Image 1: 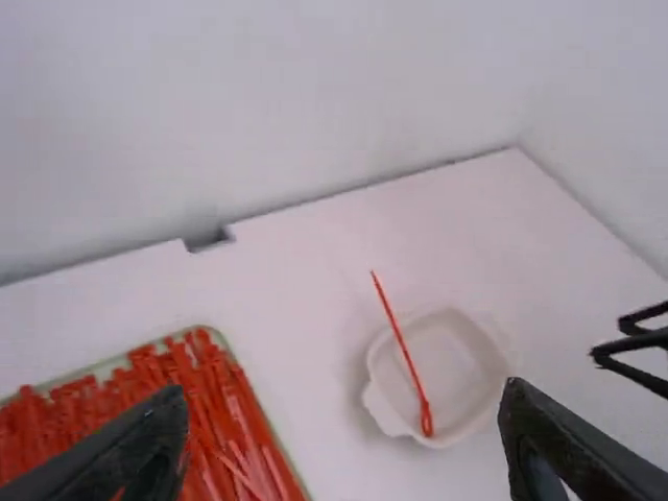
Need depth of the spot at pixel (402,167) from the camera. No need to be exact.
78 cm

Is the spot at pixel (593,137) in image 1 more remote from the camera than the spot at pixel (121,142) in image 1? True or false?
true

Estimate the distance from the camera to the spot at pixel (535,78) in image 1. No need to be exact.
83 cm

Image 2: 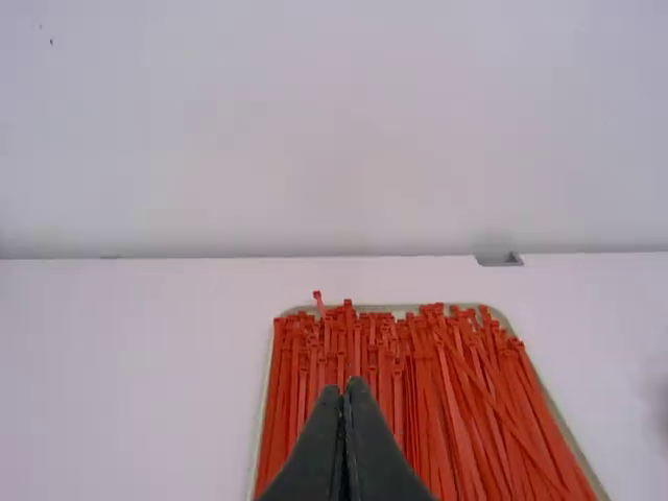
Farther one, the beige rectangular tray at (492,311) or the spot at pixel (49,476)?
the beige rectangular tray at (492,311)

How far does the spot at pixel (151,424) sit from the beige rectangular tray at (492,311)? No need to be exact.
37 cm

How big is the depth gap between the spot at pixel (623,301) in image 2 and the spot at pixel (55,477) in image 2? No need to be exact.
20 cm

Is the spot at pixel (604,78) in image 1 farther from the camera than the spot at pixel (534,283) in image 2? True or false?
true

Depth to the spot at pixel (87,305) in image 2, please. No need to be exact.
49 cm

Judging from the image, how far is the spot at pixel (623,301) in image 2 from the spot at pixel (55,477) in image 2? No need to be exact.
62 cm

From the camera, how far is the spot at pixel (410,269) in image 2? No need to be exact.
57 cm

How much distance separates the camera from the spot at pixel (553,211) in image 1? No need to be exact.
87 cm

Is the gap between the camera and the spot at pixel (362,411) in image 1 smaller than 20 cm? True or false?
false

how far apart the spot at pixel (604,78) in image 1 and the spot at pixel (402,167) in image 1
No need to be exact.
47 cm

